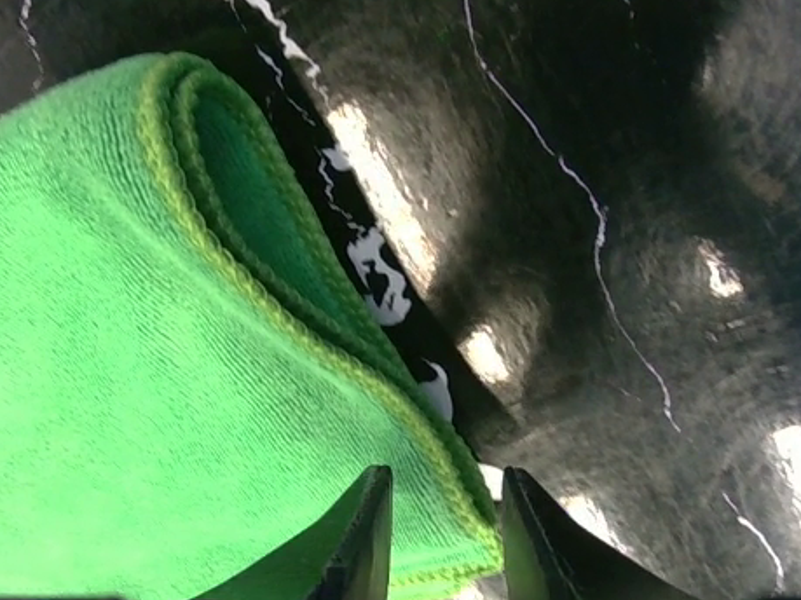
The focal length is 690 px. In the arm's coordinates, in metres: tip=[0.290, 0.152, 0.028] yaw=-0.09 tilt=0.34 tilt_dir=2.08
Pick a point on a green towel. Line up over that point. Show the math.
Green towel: pixel (145, 375)
Going straight down, the gripper lands at: (448, 476)
Gap right in the picture ≈ -0.066 m
Gap up in the picture ≈ 0.021 m
Picture right, in the arm's axes = (cos(yaw), sin(yaw)) = (cos(-0.09), sin(-0.09)) = (0.996, -0.090)
Picture up, in the arm's axes = (-sin(yaw), cos(yaw)) = (0.090, 0.996)
Move = gap right * picture right + gap up * picture up = -0.066 * (0.996, -0.090) + 0.021 * (0.090, 0.996) = (-0.064, 0.027) m
Target = tip + move = (0.290, 0.152) + (-0.064, 0.027) = (0.226, 0.179) m
Length of the move = sqrt((-0.064)^2 + 0.027^2) = 0.069 m
Already lined up (within 0.02 m)? 0.069 >= 0.02, so no
